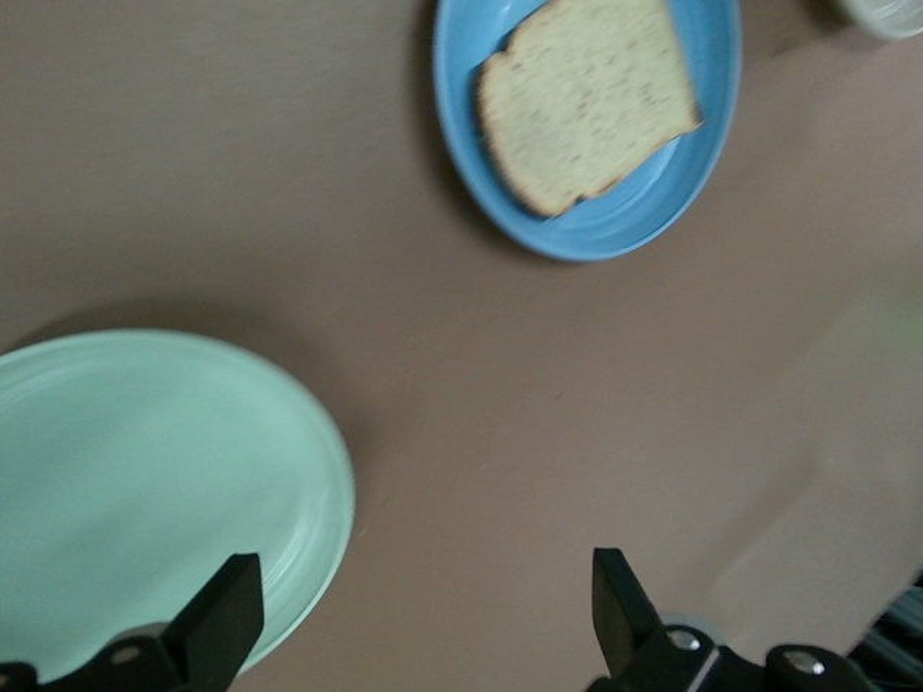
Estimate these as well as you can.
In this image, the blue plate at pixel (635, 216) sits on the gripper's right.
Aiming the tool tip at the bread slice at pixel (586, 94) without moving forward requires 7.6 cm right and 19.1 cm up.
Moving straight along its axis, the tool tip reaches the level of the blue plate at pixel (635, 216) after 19.4 cm.
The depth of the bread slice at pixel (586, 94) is 30.5 cm.
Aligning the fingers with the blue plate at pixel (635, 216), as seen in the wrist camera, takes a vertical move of 13.0 cm up.
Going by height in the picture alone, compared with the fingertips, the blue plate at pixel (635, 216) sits higher.
